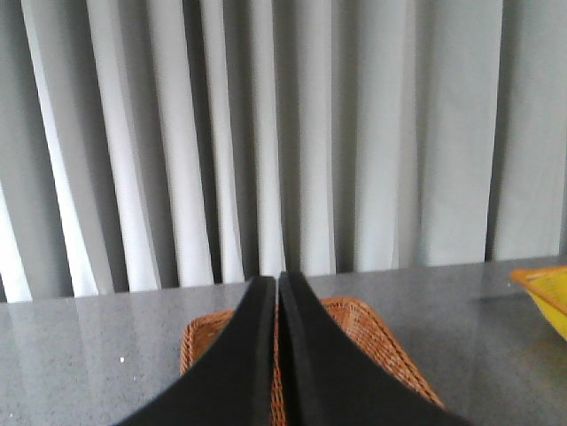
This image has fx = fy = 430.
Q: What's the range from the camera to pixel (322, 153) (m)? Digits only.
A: 0.73
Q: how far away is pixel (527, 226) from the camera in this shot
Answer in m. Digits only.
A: 0.81
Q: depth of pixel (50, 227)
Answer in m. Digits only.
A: 0.75
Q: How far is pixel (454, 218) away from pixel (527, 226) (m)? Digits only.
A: 0.14
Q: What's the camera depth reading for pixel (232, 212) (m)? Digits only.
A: 0.74
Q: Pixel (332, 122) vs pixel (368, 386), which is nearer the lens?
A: pixel (368, 386)
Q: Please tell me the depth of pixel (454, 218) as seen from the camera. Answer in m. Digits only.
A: 0.80
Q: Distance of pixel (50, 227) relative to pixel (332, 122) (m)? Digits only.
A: 0.51
